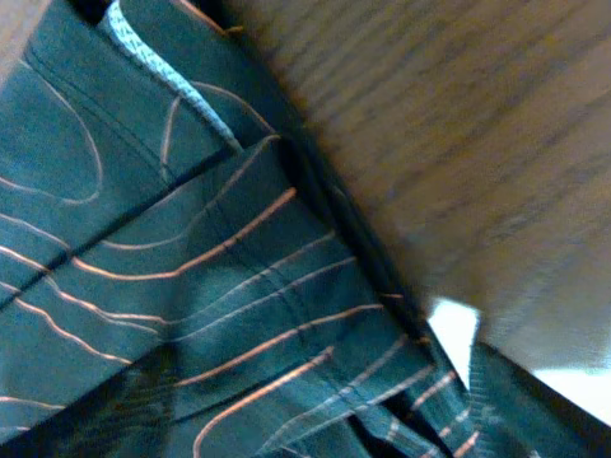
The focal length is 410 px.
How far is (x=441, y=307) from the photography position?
9.3 centimetres

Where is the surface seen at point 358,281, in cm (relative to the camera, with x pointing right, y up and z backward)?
(1.2, -1.2, -9.6)

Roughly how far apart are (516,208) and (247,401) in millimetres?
80

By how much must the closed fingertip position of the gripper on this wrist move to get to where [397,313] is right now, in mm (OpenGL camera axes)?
(19, 14, -2)

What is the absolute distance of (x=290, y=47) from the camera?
0.278 feet

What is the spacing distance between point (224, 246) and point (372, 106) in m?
0.048

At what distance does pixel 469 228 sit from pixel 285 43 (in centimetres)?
5.4

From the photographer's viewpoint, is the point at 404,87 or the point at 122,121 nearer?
the point at 404,87

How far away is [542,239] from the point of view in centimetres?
8.1

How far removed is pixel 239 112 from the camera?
92mm

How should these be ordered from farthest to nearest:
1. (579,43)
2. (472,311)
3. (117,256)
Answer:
(117,256) > (472,311) > (579,43)

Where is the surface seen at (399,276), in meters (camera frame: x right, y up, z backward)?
(0.021, -0.011, -0.094)

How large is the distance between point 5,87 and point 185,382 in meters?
0.091

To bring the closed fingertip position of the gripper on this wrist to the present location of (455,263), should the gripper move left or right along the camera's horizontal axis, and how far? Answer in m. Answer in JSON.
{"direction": "right", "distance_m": 0.029}

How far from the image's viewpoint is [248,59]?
8.6cm

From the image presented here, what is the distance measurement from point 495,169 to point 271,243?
51 mm

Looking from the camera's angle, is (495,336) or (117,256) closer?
(495,336)

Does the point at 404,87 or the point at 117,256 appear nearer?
the point at 404,87

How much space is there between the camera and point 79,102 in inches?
4.09

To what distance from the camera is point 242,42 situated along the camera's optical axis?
0.284 ft

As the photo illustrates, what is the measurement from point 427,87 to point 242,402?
0.089 meters

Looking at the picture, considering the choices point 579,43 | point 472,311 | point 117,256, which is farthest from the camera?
point 117,256

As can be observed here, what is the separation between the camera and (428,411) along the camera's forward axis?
0.330 ft

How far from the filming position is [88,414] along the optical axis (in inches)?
2.54

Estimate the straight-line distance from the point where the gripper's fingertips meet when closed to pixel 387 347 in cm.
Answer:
1.8

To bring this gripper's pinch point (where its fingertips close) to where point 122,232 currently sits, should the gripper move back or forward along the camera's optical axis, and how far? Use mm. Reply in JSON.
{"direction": "forward", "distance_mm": 20}

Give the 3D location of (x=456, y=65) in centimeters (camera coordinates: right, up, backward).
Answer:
(2.8, 3.1, -7.6)
